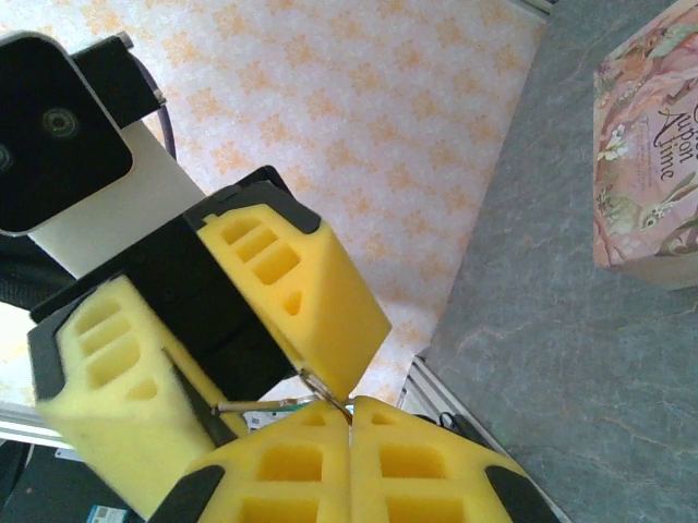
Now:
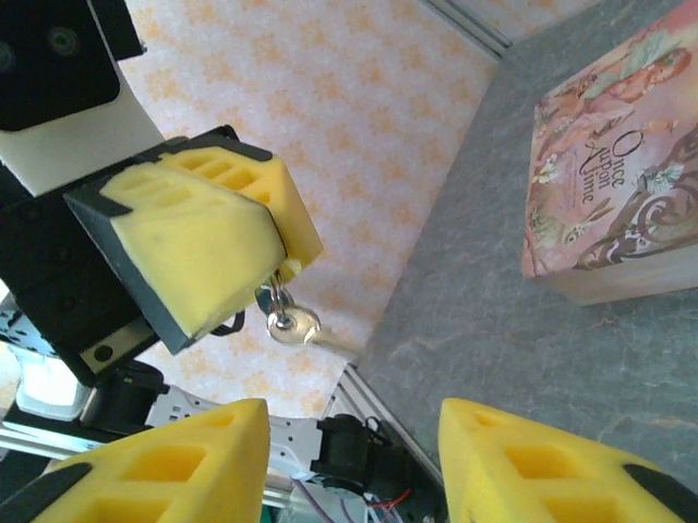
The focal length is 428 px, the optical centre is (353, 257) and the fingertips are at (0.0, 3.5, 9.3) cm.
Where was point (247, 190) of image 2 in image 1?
[281, 284]
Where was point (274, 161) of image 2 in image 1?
[318, 233]
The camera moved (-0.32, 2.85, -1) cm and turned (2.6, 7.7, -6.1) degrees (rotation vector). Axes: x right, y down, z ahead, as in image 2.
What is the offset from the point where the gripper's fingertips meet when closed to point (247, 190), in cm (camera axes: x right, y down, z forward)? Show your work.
Match in image 1: (281, 284)
Lens distortion: small
Without the rotation = (281, 284) rotated by (-2.6, -7.7, 6.1) degrees = (216, 294)
Disparity in y = 294 - 190 = 104 px
Pixels from centre = 294 - 257 = 37 px
Depth = (focal length * move down - pixels from centre * move ahead) / disparity = (428 * 2.85 - 37 * (-1)) / 104 = (1219.8 - (-37)) / 104 = 1256.8 / 104 = 12.1 cm
Right of the camera = (x - centre x) * depth / focal length = (247 - 353) * 12.1 / 428 = -3.0 cm
Down from the camera = (y - centre y) * depth / focal length = (190 - 257) * 12.1 / 428 = -1.9 cm
Offset = (right, down, depth) - fingertips = (-3.0, -1.9, 12.1) - (0.0, 3.5, 9.3) = (-3.0, -5.4, 2.8) cm
Would the fingertips close on that exact spot? no
